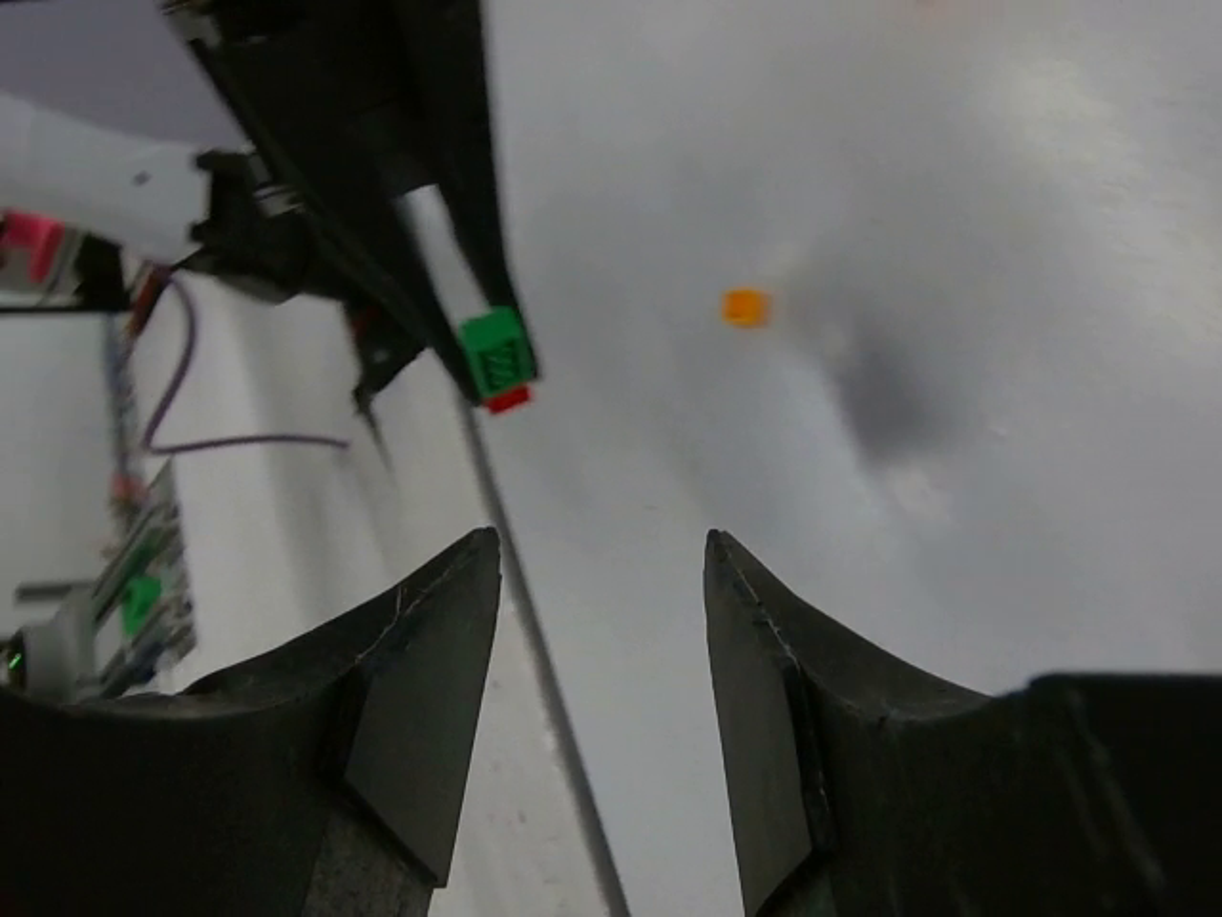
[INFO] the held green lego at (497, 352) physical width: 0.018 meters.
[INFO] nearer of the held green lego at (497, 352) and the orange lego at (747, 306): The held green lego.
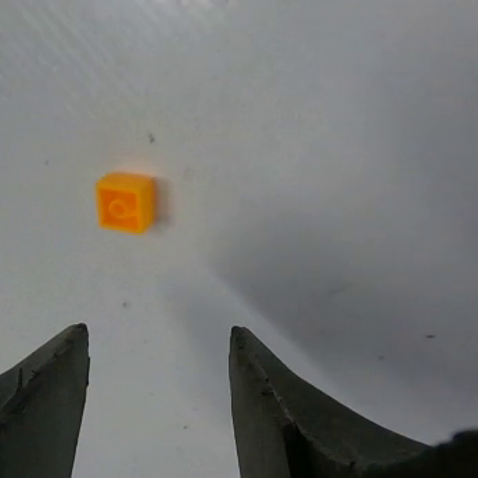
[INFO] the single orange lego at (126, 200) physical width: 0.019 meters.
